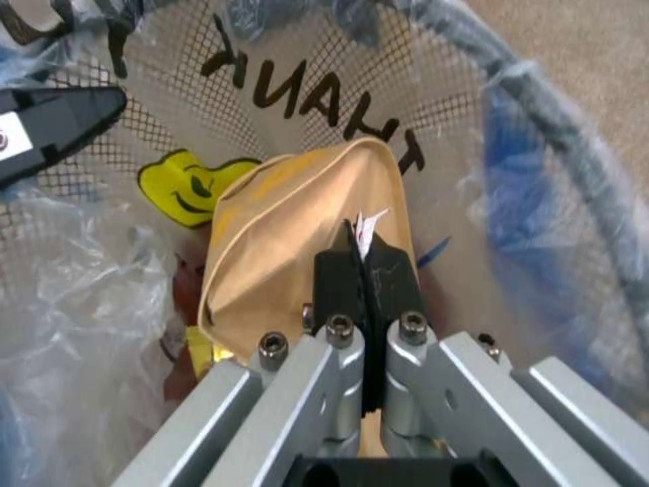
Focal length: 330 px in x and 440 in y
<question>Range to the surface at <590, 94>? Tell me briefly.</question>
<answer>60.4 cm.</answer>
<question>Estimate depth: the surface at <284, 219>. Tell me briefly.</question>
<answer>12.3 cm from the camera.</answer>
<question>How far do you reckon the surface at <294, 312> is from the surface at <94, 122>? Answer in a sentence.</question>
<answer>It comes to 9.5 cm.</answer>
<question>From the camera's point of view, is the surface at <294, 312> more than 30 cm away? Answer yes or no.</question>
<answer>no</answer>
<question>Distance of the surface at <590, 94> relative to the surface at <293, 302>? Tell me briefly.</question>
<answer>~72.3 cm</answer>
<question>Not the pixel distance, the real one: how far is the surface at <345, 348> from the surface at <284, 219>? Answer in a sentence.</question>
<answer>My estimate is 4.8 cm.</answer>
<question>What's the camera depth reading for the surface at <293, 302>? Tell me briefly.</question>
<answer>Estimated at 12.7 cm.</answer>
